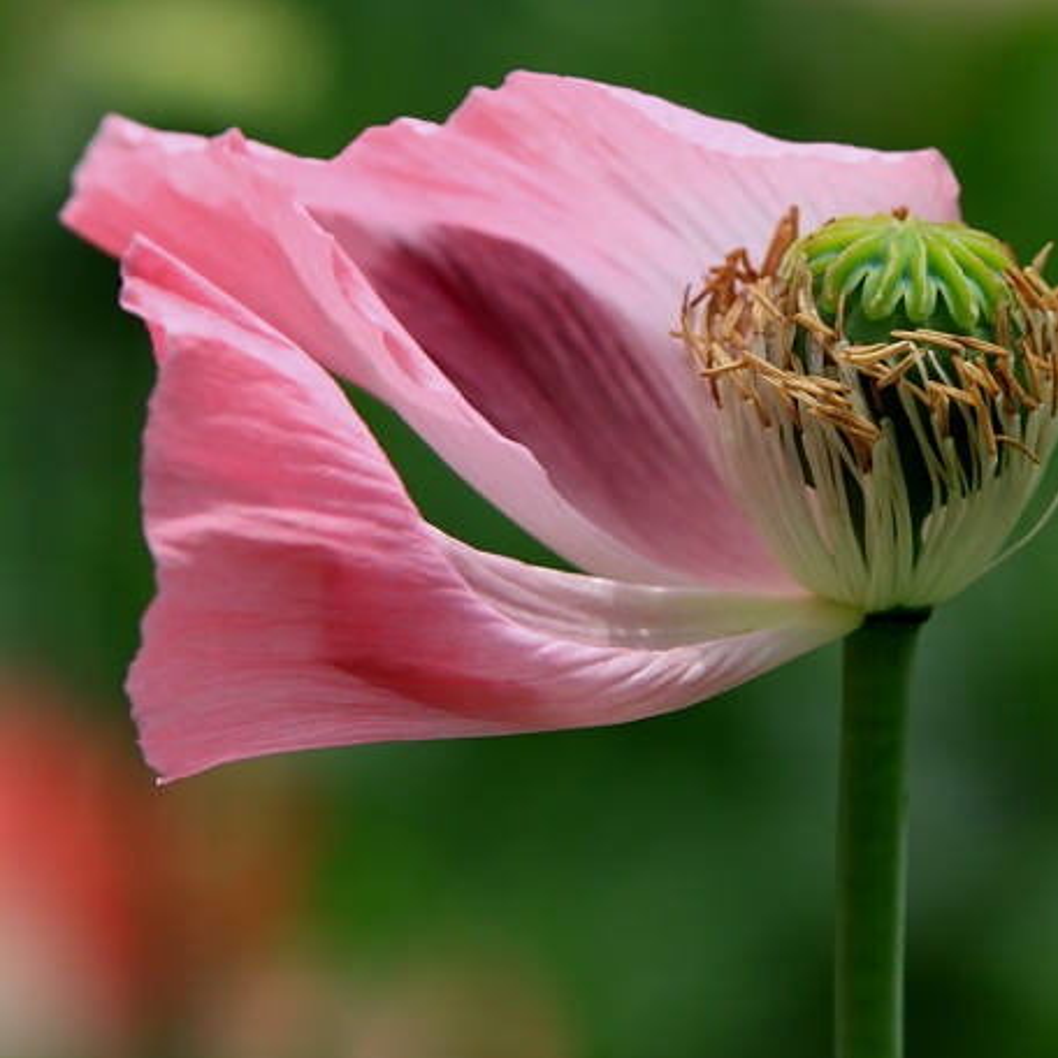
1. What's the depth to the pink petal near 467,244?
28.9 cm
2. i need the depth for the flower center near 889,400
27.3 cm
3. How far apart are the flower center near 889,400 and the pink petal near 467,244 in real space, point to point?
3.3 cm
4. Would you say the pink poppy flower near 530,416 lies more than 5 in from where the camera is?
yes
